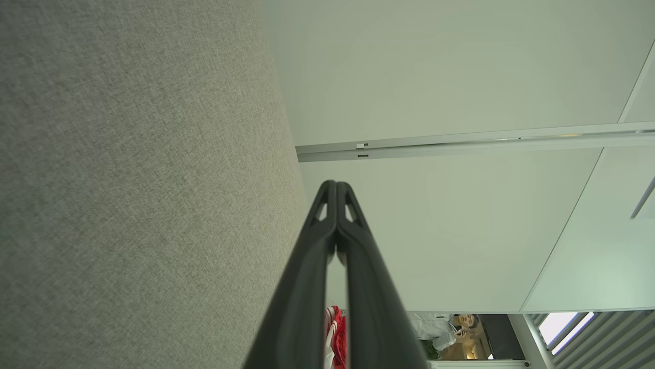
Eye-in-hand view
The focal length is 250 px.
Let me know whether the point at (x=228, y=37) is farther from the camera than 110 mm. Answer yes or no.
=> Yes.
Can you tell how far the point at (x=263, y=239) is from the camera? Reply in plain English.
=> Estimated at 260 mm.
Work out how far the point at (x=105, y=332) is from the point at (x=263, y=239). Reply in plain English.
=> 157 mm
